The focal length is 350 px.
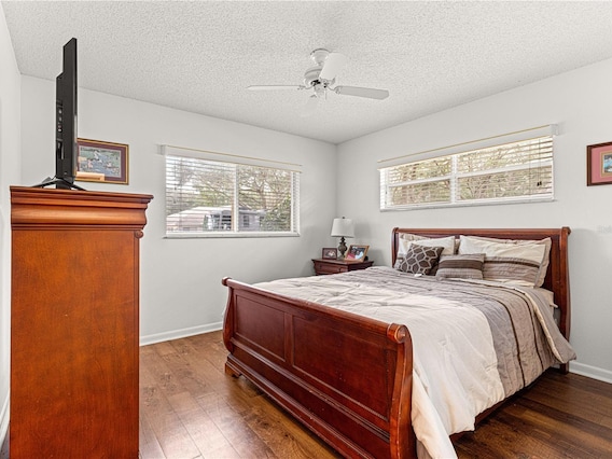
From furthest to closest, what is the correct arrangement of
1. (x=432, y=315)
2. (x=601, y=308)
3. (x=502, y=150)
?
(x=502, y=150) → (x=601, y=308) → (x=432, y=315)

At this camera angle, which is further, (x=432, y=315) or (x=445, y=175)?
(x=445, y=175)

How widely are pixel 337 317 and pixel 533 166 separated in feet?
8.40

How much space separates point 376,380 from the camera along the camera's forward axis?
167 centimetres

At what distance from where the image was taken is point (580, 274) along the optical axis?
2.91 metres

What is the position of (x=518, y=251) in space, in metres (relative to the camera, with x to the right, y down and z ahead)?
(1.80, 0.19, 3.02)

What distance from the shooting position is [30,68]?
2.74 m

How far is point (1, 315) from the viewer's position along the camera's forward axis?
6.57 ft

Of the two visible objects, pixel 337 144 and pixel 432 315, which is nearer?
pixel 432 315

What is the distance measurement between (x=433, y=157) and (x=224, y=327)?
2.87 m

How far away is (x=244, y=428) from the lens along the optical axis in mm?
2026

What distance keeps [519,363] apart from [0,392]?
3164 mm

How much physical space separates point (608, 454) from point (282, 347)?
71.0 inches

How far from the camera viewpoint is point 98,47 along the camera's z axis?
8.03ft

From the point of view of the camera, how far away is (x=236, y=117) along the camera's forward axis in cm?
401

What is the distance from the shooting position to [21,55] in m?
2.53

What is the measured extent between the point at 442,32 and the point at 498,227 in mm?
1931

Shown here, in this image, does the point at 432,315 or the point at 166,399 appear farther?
the point at 166,399

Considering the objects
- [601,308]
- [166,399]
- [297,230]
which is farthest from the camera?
[297,230]

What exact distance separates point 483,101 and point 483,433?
9.70ft

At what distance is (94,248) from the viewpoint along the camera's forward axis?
1.23m

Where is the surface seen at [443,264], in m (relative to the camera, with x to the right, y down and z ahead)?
(1.25, 0.32, 3.23)

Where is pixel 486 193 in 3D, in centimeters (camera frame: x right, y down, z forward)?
(181, -36, 357)
